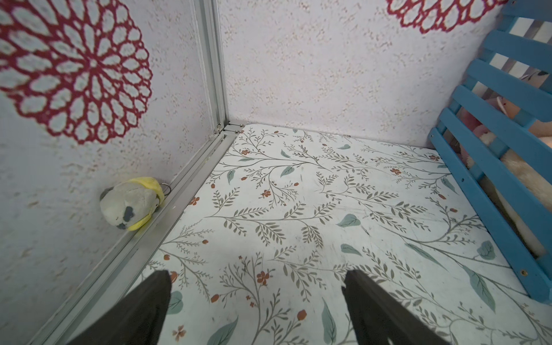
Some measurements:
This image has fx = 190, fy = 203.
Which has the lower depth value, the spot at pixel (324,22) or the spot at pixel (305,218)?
the spot at pixel (305,218)
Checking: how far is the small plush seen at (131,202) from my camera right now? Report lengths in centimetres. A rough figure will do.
~26cm
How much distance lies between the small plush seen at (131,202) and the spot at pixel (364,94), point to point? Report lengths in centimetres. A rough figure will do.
~44cm
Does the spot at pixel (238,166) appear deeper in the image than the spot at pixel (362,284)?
yes
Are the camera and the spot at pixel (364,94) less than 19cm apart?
no
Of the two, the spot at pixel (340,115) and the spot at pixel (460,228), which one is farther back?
the spot at pixel (340,115)
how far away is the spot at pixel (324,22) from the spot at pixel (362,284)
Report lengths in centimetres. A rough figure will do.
~39cm
